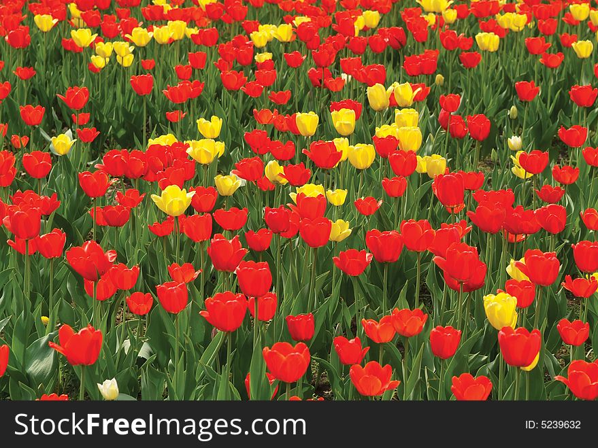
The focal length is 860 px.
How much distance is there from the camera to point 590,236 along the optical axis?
3363mm

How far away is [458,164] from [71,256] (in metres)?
2.30

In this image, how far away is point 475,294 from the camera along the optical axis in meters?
2.85

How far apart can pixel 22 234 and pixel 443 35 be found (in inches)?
154

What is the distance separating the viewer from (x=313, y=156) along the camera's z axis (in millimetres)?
3326

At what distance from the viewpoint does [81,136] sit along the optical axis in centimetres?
397

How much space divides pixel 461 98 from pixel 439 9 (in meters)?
1.39

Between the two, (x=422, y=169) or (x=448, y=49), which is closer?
(x=422, y=169)

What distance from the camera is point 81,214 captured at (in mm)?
3809

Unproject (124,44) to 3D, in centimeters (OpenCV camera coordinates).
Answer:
(-104, -107, 510)

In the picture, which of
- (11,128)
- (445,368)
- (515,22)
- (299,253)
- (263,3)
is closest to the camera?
(445,368)

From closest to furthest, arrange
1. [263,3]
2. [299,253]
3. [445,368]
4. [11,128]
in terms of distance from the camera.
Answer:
[445,368], [299,253], [11,128], [263,3]

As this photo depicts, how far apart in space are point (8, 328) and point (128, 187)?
2.19 metres

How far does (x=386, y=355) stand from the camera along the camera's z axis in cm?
251

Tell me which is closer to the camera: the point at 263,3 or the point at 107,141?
the point at 107,141

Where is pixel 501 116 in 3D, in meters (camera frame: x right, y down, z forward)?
(1.21, -0.64, 5.12)

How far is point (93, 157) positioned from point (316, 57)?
1426 millimetres

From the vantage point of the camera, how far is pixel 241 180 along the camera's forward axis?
11.5 ft

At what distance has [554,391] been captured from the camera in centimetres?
236

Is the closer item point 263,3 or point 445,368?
point 445,368

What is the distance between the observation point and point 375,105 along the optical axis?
4152mm

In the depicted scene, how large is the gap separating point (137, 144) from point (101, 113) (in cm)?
67
